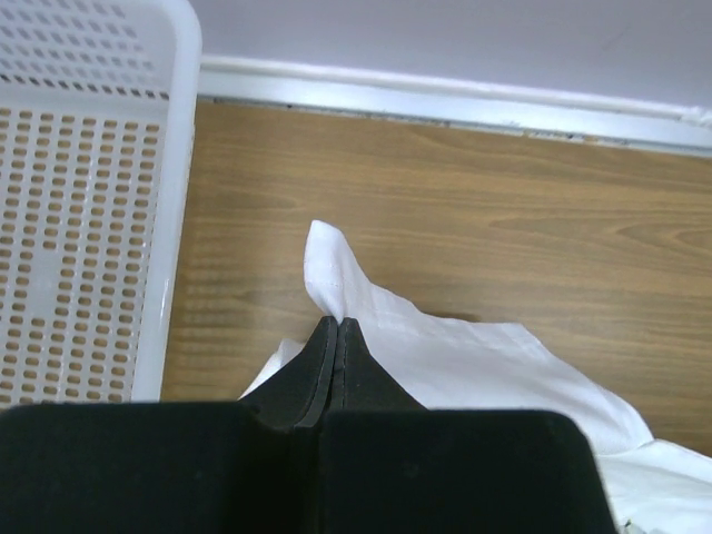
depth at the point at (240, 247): 326 mm
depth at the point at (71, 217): 319 mm
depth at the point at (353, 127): 331 mm
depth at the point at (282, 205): 328 mm
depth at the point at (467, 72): 316 mm
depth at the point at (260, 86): 332 mm
